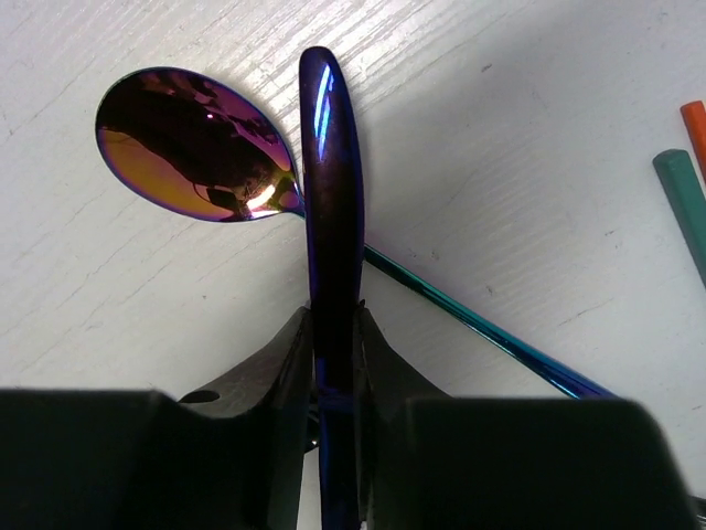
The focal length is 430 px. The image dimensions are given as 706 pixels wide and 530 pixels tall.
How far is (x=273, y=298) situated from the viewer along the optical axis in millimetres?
150

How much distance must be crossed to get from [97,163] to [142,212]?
0.020 meters

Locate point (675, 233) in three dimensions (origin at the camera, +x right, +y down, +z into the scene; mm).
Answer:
(103, -12, 136)

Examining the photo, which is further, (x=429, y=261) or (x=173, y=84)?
(x=429, y=261)

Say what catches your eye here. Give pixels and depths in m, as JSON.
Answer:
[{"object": "dark blue-purple knife", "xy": [329, 166], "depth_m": 0.123}, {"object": "pink-red iridescent bowl", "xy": [193, 145], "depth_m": 0.117}]

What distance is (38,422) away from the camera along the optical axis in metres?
0.032

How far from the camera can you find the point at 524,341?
151mm

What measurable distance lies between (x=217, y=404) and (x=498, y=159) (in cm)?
10.6

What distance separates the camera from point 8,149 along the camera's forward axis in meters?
0.137

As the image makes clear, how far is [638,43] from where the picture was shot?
12.0cm

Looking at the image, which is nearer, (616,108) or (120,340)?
(616,108)

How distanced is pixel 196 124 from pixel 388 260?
7.0cm

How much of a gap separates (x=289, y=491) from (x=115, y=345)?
10.9 cm

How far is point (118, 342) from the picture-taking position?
0.159m

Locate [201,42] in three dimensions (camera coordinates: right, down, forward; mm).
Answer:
(-44, -67, 125)

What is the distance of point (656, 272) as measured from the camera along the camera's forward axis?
5.54 inches

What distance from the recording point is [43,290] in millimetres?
153
